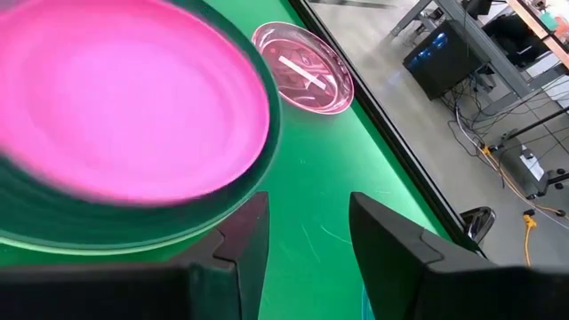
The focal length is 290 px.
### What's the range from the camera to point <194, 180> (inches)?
8.1 inches.

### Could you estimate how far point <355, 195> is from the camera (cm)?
10.4 centimeters.

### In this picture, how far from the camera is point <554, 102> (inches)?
123.1 inches.

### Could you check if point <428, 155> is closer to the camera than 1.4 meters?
No.

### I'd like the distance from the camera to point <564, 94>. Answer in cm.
298.5 centimeters.

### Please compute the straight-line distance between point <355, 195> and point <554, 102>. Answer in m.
4.265 meters.

